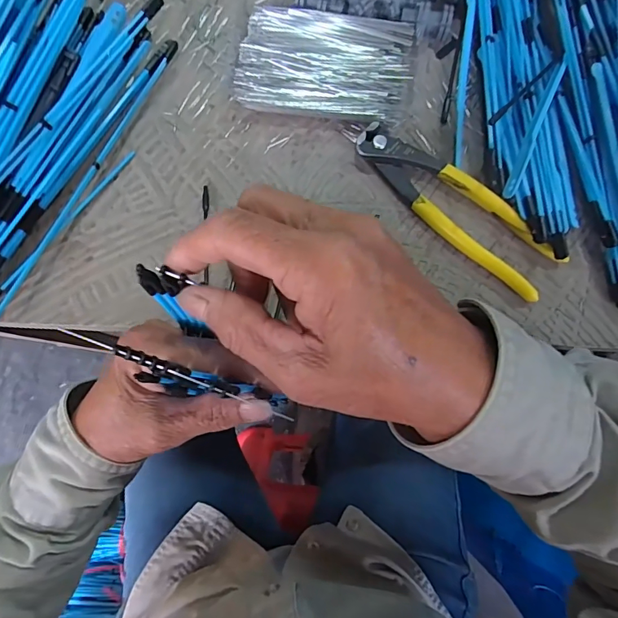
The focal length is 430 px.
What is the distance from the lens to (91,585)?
84.3cm

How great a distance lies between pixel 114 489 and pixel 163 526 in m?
0.270

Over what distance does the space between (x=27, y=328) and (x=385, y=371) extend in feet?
0.905

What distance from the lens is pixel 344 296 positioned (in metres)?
0.136

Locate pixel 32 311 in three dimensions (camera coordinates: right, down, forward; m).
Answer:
(-0.195, 0.002, 0.304)

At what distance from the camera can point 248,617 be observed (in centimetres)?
28.7

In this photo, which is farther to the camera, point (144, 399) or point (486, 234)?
point (486, 234)

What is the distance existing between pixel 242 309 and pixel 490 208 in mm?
222

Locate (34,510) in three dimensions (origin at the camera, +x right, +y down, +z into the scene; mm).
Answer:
(-148, 109, 232)

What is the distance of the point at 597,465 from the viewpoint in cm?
17.1

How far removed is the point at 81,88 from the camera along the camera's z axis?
30.3 centimetres

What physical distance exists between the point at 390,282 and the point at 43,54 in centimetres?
29.3

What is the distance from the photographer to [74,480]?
229mm

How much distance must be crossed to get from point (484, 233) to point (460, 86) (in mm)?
113

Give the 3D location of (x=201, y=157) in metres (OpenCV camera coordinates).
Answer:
(-0.081, -0.115, 0.326)

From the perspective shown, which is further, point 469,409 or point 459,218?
point 459,218

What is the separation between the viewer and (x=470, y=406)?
0.508ft

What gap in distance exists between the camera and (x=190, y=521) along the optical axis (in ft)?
1.528

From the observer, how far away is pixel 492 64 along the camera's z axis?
1.061 ft

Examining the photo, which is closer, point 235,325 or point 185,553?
point 235,325

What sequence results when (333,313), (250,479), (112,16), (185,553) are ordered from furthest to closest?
(250,479) > (185,553) > (112,16) > (333,313)

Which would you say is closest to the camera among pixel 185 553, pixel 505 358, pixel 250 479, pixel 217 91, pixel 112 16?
pixel 505 358

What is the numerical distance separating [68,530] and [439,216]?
0.300 metres
